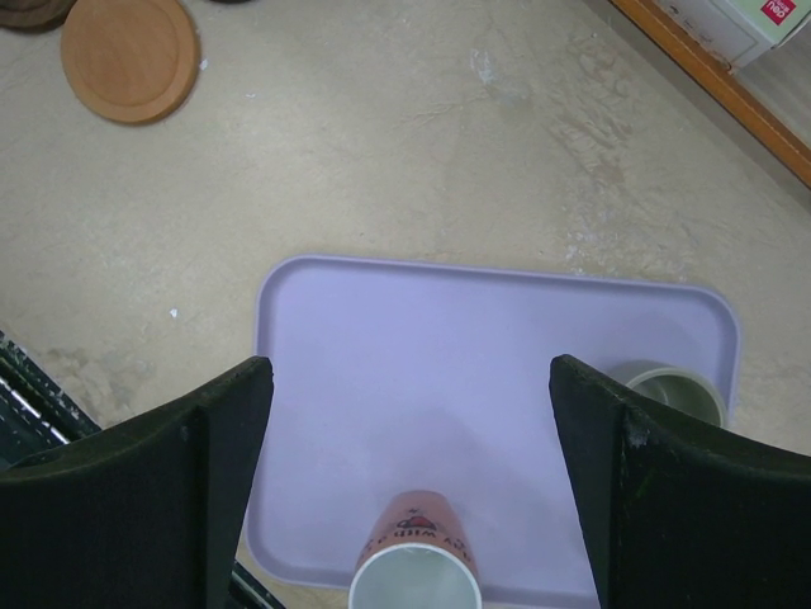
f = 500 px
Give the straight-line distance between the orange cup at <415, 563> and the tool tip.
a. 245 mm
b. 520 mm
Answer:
a.
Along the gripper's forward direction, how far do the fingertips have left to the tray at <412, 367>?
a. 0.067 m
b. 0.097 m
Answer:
b.
